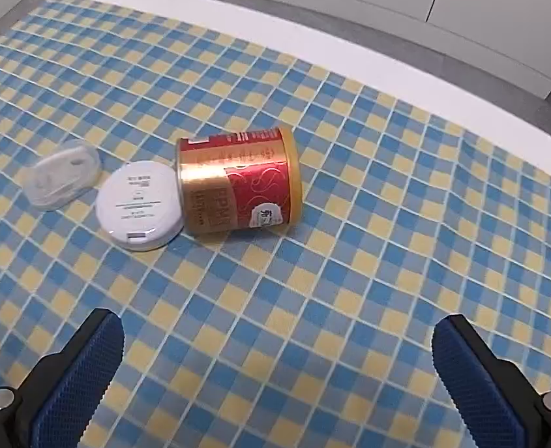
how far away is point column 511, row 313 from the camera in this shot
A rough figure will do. About 9 inches.
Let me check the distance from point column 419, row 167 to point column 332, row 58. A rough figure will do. Just about 5 inches.
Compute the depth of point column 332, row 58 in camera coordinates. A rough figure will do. Roughly 13 inches from the viewpoint.
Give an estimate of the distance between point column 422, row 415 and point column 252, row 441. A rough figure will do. My estimate is 4 inches.
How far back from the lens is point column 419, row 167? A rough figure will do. Roughly 11 inches from the viewpoint.
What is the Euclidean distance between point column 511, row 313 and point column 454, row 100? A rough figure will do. About 7 inches, straight-line.
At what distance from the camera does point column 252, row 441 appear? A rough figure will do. Depth: 7 inches.
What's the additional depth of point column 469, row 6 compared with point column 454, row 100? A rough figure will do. Around 22 inches, I think.
